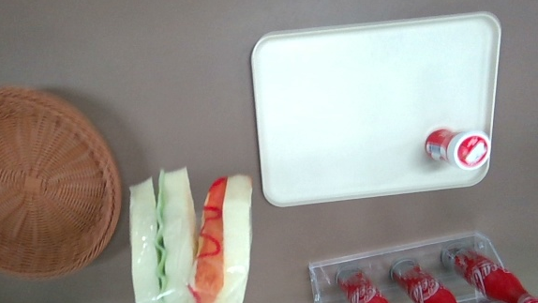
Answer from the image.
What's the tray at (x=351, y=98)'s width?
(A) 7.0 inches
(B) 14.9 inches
B
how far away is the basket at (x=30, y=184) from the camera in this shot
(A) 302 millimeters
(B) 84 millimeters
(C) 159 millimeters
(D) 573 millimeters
D
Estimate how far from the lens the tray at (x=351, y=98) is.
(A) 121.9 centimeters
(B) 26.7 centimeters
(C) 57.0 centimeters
C
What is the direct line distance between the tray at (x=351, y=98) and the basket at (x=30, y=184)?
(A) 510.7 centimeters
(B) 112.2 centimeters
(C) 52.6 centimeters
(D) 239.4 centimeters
C
